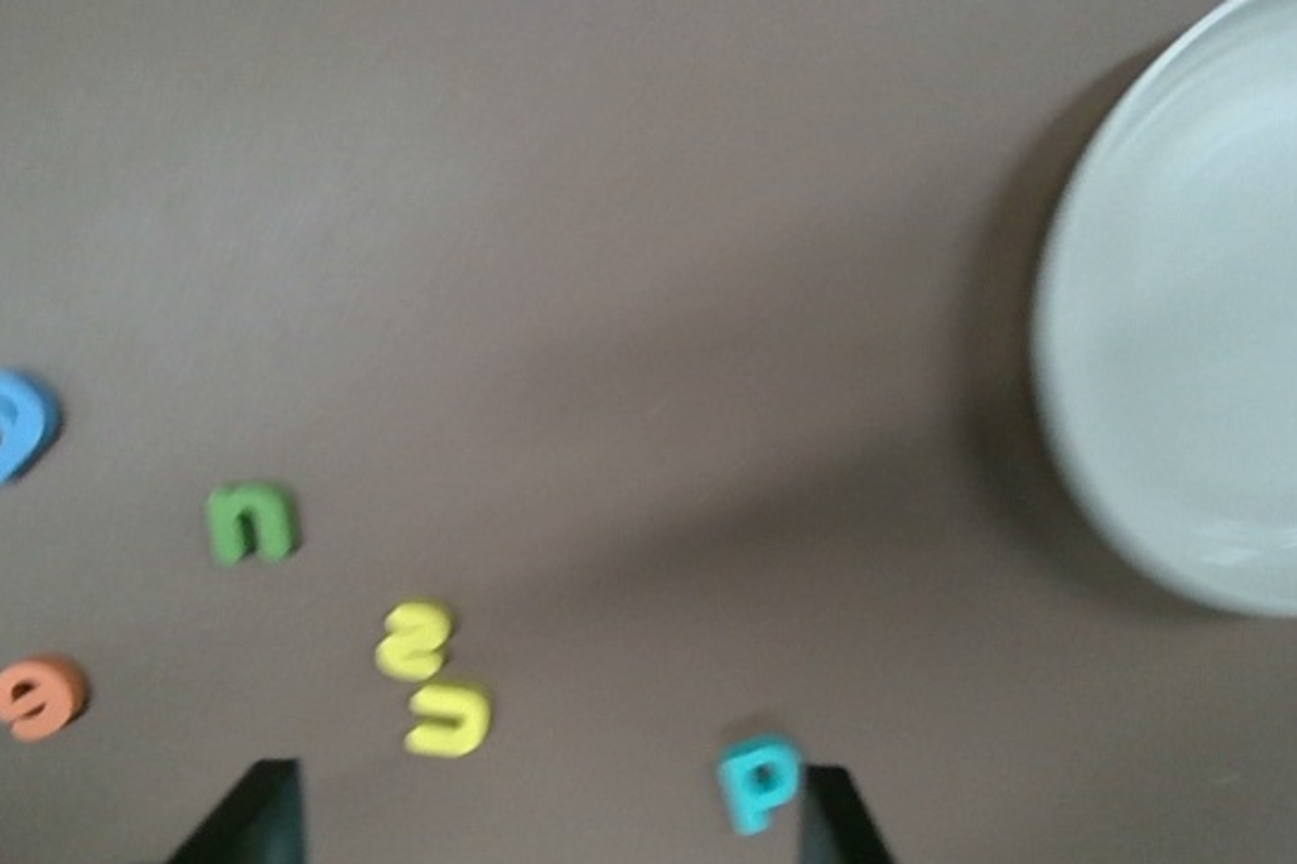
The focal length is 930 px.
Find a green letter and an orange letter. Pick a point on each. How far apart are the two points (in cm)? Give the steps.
Green letter: pixel (252, 522), depth ~ 29.7 cm
Orange letter: pixel (39, 695), depth ~ 30.0 cm
Gap in the image plane ~ 9.1 cm
Depth gap = 30.0 - 29.7 = 0.3 cm
Straight-line distance = sqrt(gap in the image plane**2 + depth gap**2) = sqrt(9.1**2 + 0.3**2) = 9.1 cm
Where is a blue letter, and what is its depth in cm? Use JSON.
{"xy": [1, 427], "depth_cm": 28.1}
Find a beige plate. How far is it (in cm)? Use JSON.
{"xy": [1228, 357], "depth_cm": 29.6}
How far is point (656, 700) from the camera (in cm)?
32.1
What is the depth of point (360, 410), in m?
0.295
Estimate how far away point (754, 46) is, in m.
0.278
